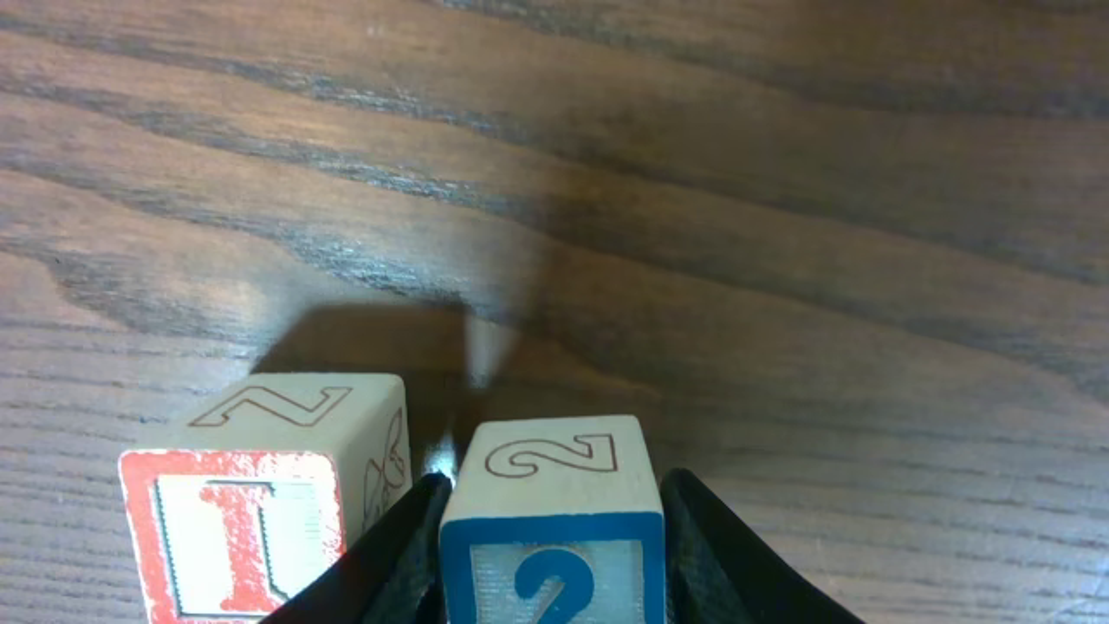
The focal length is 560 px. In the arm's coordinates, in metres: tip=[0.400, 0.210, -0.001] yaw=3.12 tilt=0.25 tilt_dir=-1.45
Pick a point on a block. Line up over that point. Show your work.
Block: at (551, 531)
Where the gripper would land: (548, 515)
Gap right in the image ≈ 0.001 m
Gap up in the image ≈ 0.009 m (as if seen from straight overhead; perspective puts the point's pixel below the landing spot)
Image right, in the arm's axes = (cos(yaw), sin(yaw)) = (cos(3.12), sin(3.12)) = (-1.000, 0.022)
Image up, in the arm's axes = (-sin(yaw), cos(yaw)) = (-0.022, -1.000)
Move = gap right * image right + gap up * image up = 0.001 * (-1.000, 0.022) + 0.009 * (-0.022, -1.000) = (-0.001, -0.009) m
Target = tip + move = (0.400, 0.210) + (-0.001, -0.009) = (0.399, 0.201) m
Length of the move = sqrt((-0.001)^2 + (-0.009)^2) = 0.009 m
Lined up already (within 0.02 m)? 0.009 < 0.02, so yes
